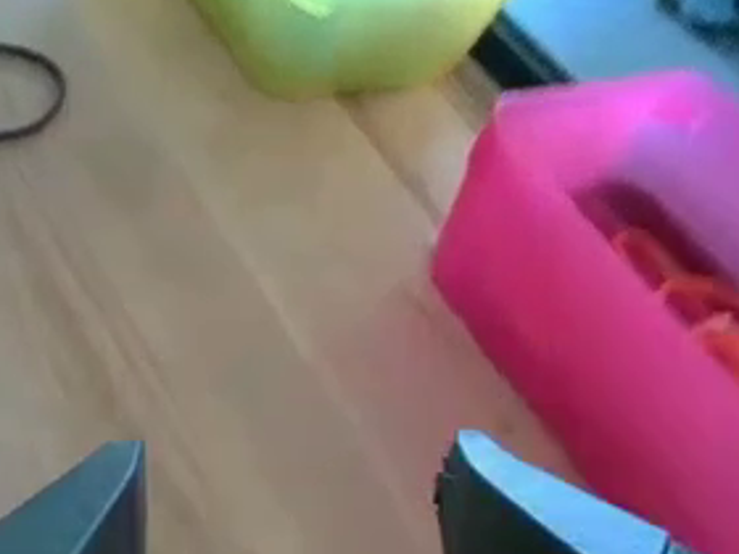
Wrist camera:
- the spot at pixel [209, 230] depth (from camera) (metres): 0.294
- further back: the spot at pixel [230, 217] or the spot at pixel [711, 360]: spot at pixel [230, 217]
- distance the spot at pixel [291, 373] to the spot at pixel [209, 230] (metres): 0.061
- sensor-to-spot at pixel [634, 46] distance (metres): 2.623
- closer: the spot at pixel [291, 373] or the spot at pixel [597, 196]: spot at pixel [291, 373]
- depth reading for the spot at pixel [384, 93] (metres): 0.391
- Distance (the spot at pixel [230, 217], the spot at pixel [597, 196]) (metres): 0.158
